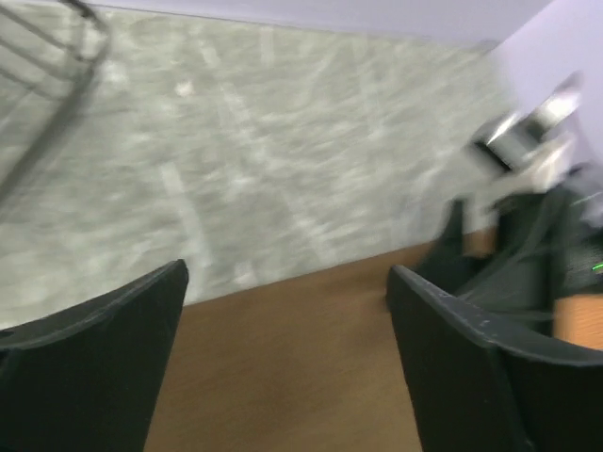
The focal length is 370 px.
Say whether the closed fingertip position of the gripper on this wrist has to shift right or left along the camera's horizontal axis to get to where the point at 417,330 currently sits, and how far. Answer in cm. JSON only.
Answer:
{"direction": "right", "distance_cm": 4.1}

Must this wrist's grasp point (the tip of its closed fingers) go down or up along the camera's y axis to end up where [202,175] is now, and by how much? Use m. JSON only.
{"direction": "up", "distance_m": 0.067}

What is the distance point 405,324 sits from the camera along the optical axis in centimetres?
12.3

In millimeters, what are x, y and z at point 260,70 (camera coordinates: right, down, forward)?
(-45, -181, 421)

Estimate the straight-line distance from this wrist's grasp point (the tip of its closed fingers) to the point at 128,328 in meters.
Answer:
0.065

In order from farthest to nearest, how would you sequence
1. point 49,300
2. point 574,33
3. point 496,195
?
point 574,33, point 496,195, point 49,300

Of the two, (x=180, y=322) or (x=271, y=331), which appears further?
(x=271, y=331)

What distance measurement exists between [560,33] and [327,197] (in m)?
0.557

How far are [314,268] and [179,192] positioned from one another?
0.148 m

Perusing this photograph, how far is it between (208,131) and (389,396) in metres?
0.316

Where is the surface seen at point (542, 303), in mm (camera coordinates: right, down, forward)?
(151, 47, 228)

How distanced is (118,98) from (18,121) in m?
0.080

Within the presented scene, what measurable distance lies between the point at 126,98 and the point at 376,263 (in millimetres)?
298

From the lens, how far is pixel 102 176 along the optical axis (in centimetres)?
30.4

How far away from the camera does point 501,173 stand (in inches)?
12.08

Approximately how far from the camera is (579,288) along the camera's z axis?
10.20 inches

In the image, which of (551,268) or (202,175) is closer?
(551,268)

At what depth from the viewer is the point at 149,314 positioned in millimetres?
113

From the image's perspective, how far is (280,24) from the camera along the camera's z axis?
17.90 inches

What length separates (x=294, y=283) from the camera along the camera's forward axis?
1.156ft

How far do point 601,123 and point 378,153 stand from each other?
42.9 cm

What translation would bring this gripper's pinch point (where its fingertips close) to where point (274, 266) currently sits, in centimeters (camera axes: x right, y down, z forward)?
(-1.8, 1.8, 20.1)

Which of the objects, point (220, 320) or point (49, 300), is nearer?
point (49, 300)

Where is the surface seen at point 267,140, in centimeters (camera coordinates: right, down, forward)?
(-3.5, -9.3, 39.4)

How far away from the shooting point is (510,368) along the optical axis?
6.1cm

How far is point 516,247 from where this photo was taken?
9.05 inches

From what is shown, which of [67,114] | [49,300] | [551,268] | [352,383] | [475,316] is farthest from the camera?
[352,383]
